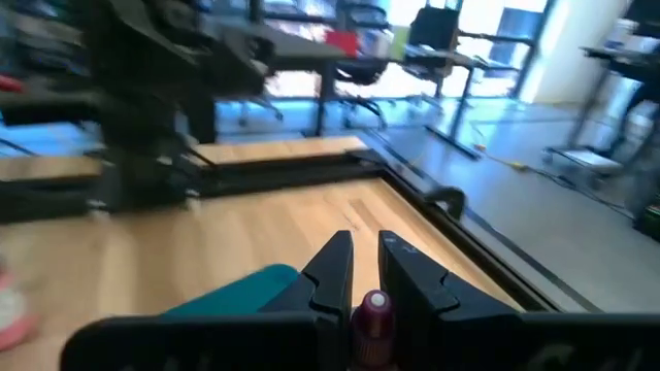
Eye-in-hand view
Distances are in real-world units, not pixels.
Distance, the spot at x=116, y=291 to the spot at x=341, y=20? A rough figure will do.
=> Around 2.3 meters
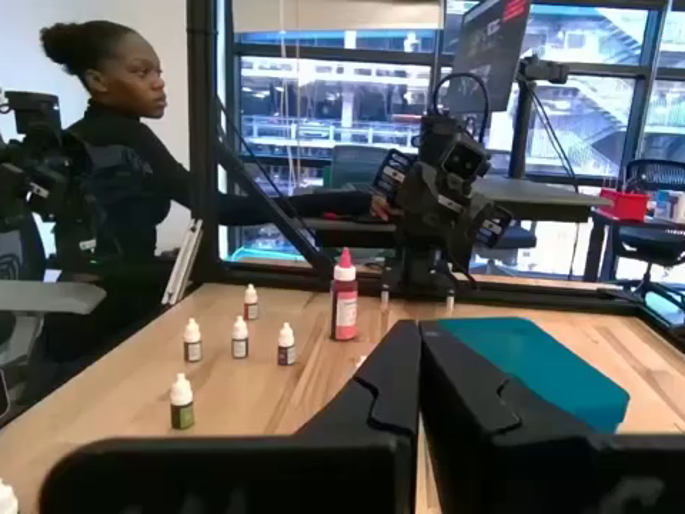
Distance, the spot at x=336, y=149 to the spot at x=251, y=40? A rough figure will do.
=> Around 1.0 meters
